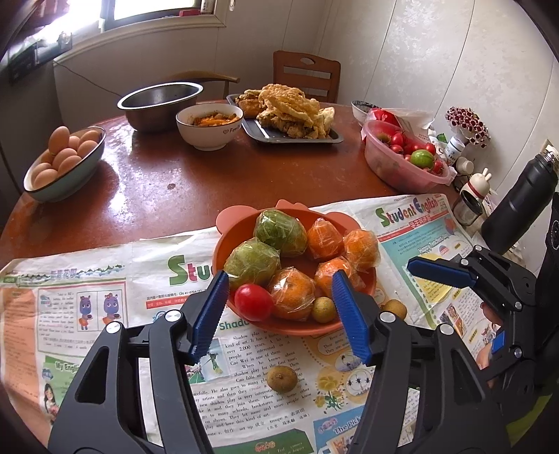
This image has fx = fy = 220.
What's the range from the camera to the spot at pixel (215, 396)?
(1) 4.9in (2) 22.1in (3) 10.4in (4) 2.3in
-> 1
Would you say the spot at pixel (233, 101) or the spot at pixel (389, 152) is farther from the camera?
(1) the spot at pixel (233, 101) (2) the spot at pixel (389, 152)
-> 1
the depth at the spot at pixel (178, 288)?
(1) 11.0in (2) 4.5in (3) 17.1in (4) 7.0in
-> 4
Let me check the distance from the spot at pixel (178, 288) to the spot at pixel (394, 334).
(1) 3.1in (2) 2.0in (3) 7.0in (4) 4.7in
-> 3
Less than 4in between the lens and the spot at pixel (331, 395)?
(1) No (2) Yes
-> 1
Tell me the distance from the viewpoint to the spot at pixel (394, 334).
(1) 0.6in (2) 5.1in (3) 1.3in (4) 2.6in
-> 4
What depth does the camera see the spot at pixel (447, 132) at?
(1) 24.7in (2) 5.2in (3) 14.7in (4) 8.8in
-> 1
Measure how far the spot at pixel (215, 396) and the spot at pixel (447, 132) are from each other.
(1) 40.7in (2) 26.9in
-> 1
